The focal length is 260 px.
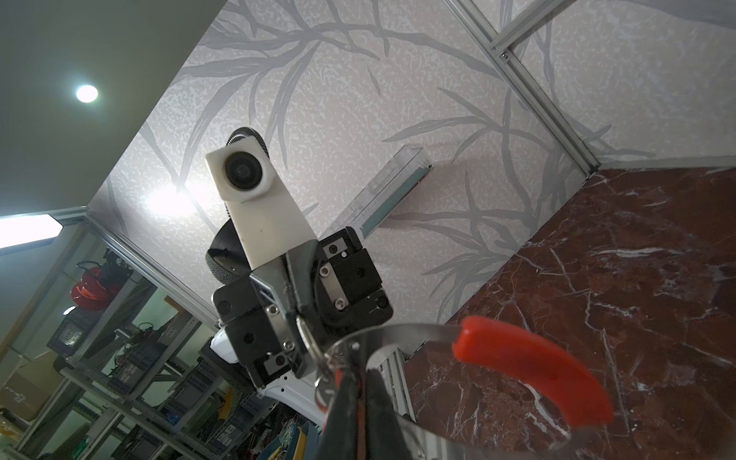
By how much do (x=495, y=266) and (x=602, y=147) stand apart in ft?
1.242

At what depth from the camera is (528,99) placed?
67.1cm

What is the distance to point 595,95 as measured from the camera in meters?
0.556

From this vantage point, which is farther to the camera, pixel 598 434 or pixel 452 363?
pixel 452 363

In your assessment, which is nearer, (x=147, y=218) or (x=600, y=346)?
(x=600, y=346)

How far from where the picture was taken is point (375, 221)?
0.652 meters

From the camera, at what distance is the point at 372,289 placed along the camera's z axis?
0.188m

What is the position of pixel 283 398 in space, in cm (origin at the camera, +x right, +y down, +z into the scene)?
(-13.2, 27.6, 46.1)

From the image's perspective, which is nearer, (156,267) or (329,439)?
(329,439)

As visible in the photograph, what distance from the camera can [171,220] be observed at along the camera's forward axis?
2.390 feet

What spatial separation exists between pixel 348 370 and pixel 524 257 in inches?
27.82

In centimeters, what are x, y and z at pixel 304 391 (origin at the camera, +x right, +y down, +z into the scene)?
(-9.6, 26.6, 46.3)

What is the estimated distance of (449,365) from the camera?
61.0 cm

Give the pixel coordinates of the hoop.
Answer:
(410, 331)

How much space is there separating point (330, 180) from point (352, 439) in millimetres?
684

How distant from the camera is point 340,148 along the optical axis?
700 mm

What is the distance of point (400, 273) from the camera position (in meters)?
0.776

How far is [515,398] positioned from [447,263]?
0.372 meters
